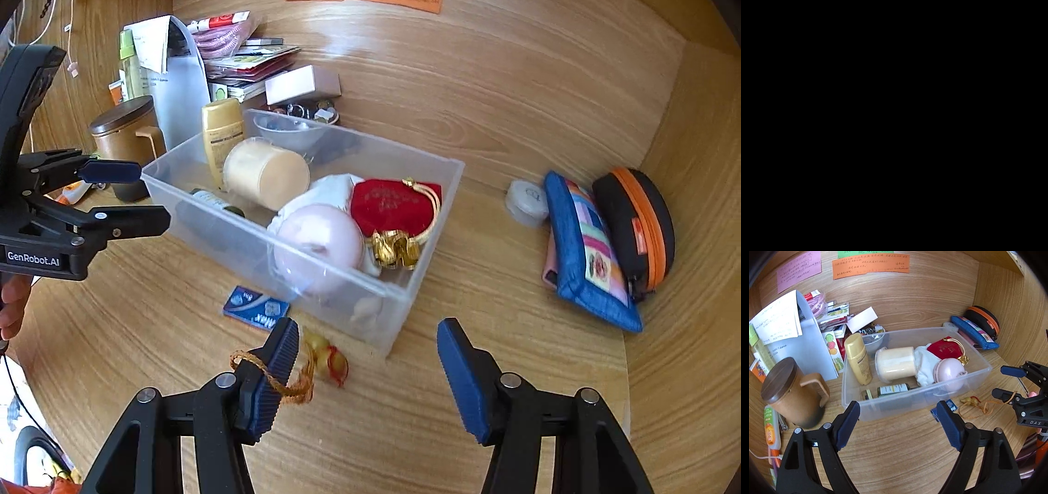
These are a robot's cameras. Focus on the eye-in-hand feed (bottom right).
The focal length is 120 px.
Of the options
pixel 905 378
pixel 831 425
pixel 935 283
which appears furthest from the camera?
pixel 935 283

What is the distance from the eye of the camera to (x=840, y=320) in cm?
18.8

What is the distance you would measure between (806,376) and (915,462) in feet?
0.69

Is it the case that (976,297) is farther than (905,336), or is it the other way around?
(976,297)

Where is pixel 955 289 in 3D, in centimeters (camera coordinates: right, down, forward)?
(21.4, -30.7, 30.7)

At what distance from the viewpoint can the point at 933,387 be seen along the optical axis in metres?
0.14

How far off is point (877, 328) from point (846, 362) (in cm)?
15.4

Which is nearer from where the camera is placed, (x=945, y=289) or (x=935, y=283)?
(x=935, y=283)

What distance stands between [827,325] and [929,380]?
0.22 metres

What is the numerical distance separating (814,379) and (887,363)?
0.387ft

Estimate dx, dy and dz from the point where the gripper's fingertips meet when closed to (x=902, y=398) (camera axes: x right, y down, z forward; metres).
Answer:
(0.006, -0.001, 0.011)

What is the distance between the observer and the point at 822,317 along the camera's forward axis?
17.0 centimetres

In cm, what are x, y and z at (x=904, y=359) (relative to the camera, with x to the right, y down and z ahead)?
(0.9, -2.1, 18.6)

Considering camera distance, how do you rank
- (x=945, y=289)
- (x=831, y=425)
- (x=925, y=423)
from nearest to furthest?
(x=831, y=425), (x=925, y=423), (x=945, y=289)

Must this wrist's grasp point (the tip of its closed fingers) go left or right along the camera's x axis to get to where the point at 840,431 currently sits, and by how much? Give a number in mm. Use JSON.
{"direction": "left", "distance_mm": 40}

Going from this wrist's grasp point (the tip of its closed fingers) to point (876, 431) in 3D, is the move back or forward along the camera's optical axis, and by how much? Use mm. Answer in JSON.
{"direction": "forward", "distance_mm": 40}

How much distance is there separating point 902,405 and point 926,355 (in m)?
0.12

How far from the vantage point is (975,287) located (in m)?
0.30

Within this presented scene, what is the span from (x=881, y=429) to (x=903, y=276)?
14.75 inches

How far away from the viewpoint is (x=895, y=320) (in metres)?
0.34

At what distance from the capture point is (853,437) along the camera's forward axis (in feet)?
0.52

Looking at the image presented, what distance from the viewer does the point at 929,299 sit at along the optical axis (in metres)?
0.32

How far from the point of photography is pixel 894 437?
0.16 metres

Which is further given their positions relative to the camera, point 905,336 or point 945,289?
point 945,289

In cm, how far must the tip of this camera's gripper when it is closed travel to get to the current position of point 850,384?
8.3

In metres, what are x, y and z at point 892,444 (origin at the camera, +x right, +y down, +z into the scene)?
(-0.009, 0.114, 0.155)

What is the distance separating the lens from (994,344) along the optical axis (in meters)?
0.29
